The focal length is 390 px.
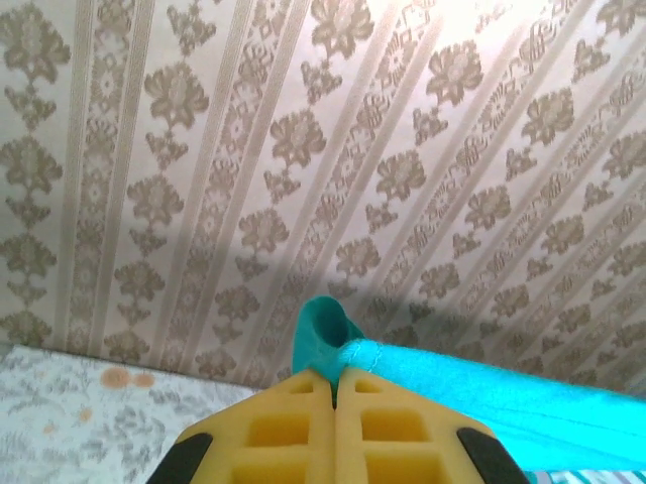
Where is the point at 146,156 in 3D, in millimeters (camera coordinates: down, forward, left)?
(-101, 460, 211)

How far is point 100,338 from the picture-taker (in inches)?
23.70

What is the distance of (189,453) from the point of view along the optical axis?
0.059 m

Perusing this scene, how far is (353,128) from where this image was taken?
0.466 meters

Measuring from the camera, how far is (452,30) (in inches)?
16.50

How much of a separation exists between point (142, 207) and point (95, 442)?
1.029 ft

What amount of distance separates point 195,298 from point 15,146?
28.5cm

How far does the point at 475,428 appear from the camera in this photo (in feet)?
0.212

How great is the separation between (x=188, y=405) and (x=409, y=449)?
0.622m

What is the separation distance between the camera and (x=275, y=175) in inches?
19.26

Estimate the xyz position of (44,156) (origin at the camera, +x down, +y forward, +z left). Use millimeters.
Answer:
(-99, 448, 324)

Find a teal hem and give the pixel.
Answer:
[328,338]

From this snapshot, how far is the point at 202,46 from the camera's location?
15.89 inches

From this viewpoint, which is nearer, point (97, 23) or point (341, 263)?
point (97, 23)

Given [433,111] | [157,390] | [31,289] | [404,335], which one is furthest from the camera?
[404,335]

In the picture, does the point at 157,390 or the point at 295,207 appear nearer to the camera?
the point at 295,207

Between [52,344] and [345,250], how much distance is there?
472 mm

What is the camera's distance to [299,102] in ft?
1.456
